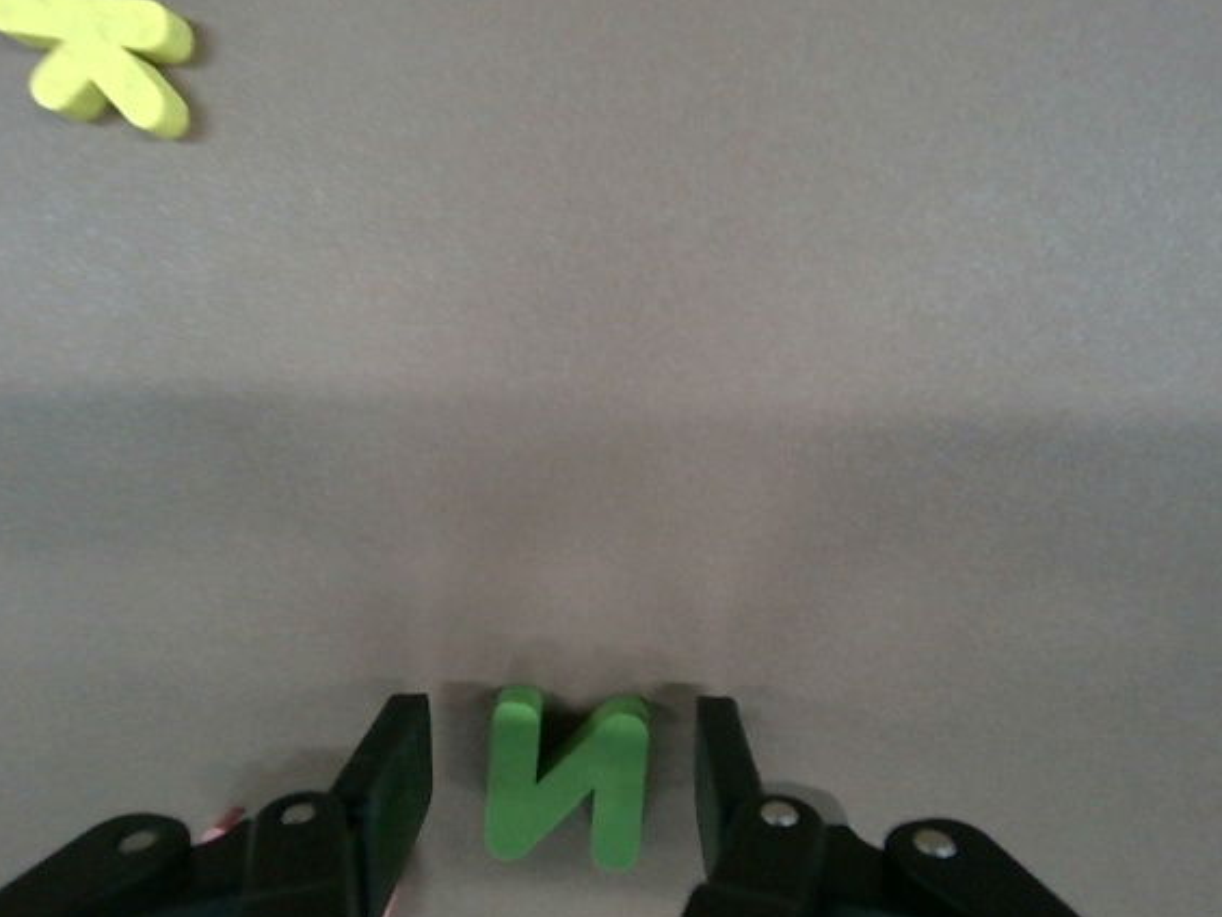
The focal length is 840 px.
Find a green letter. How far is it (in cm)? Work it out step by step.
Position in the image: (565, 775)
Edge pixels: (488, 773), (645, 784)
Span in the image = √((645 − 488)² + (784 − 773)²) = 157 px
True span ≈ 2.9 cm
Distance from the camera = focal length × true span ÷ span in the image = 840 × 2.9 ÷ 157 = 15.5 cm
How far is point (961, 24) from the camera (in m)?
0.145
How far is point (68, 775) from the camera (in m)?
0.168
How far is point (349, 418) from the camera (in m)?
0.158
